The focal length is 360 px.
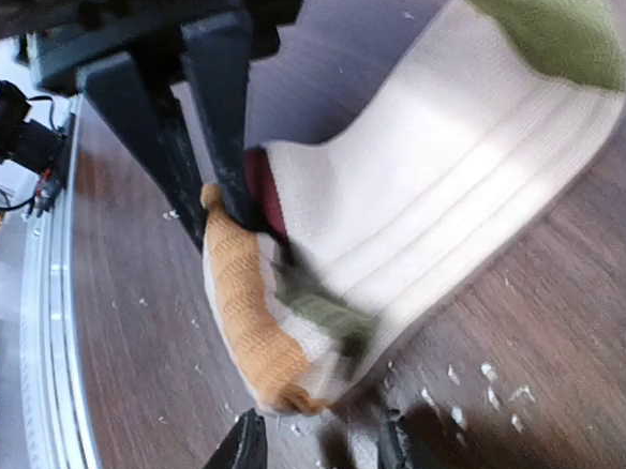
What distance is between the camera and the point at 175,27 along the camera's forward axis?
89mm

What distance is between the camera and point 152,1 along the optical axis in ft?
0.278

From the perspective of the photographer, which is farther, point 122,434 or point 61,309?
point 61,309

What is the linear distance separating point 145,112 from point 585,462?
0.521 feet

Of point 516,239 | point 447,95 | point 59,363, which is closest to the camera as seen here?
point 516,239

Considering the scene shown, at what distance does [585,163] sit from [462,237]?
0.049 metres

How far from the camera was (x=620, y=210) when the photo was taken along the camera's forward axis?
82mm

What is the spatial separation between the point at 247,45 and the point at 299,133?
0.072m

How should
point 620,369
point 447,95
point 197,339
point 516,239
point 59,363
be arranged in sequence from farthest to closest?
1. point 59,363
2. point 197,339
3. point 447,95
4. point 516,239
5. point 620,369

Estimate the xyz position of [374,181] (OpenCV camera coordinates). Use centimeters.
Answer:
(2.2, -1.9, 12.7)

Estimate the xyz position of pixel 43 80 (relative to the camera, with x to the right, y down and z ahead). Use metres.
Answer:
(-0.083, -0.047, 0.083)

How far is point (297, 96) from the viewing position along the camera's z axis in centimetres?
17.8

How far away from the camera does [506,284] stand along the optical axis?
0.095m

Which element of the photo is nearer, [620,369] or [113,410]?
[620,369]

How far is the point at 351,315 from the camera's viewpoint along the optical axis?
4.37 inches

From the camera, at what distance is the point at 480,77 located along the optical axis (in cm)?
11.7

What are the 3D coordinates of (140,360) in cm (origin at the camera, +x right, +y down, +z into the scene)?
(-8.9, 6.5, 16.6)

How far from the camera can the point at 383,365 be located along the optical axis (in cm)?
10.6

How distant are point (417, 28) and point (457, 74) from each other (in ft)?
0.166

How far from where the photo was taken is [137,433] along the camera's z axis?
14.9cm

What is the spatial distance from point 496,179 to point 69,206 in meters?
0.379

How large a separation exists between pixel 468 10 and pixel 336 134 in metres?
0.085

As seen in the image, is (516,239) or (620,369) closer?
(620,369)
